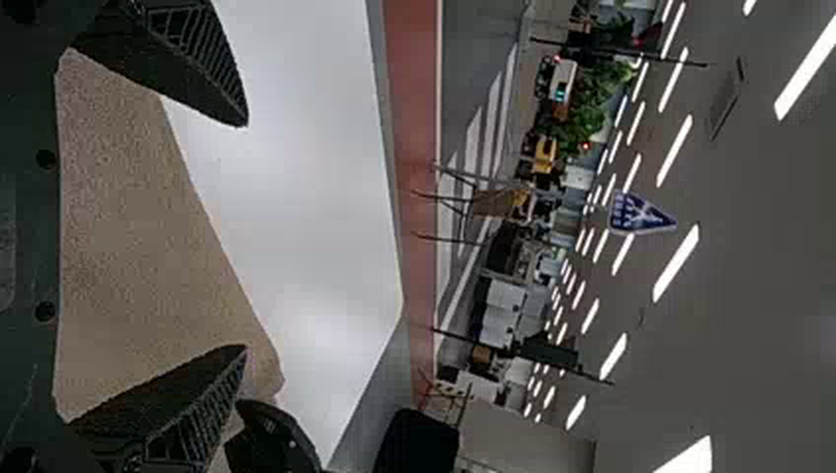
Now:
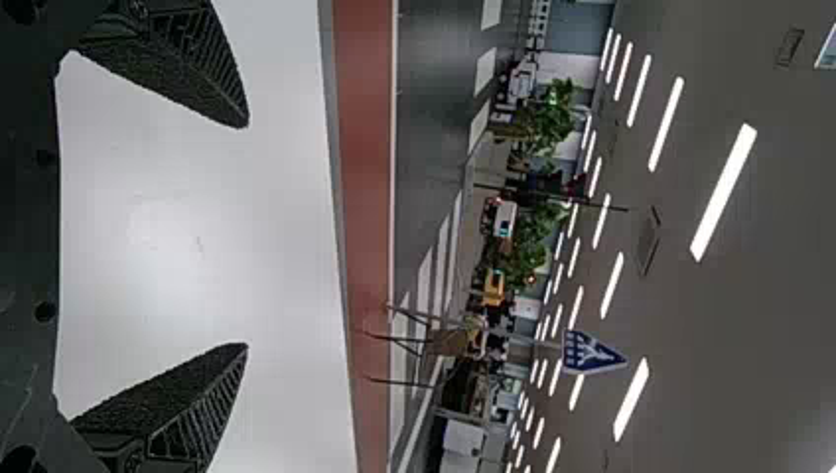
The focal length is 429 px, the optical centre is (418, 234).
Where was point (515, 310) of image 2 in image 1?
[566, 180]
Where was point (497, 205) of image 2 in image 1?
[555, 64]
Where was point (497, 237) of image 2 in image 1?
[553, 100]
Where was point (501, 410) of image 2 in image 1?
[544, 276]
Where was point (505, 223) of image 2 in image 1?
[563, 85]
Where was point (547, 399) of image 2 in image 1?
[590, 264]
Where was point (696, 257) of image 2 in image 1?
[779, 115]
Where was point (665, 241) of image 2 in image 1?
[743, 100]
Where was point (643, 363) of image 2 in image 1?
[694, 230]
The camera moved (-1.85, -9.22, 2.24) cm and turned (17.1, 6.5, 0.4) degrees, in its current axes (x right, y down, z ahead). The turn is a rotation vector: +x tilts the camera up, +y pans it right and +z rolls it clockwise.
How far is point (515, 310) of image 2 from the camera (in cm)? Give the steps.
Same point in image 1: (566, 180)
Lens distortion: small
With the camera's turn undone = (566, 180) rotated by (-17.1, -6.5, -0.4) degrees = (514, 308)
Disparity in y = 308 - 310 = -2 px, too small to triangulate
Depth ≈ 896.7 cm
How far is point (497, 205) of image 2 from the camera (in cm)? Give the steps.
Same point in image 1: (555, 64)
Lens distortion: small
With the camera's turn undone = (555, 64) rotated by (-17.1, -6.5, -0.4) degrees = (495, 202)
Disparity in y = 202 - 205 = -3 px, too small to triangulate
Depth ≈ 855.8 cm
